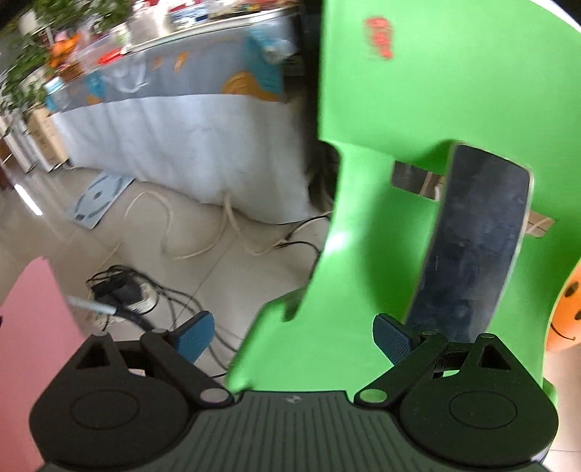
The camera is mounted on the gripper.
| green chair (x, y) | (418, 91) |
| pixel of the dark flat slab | (476, 247) |
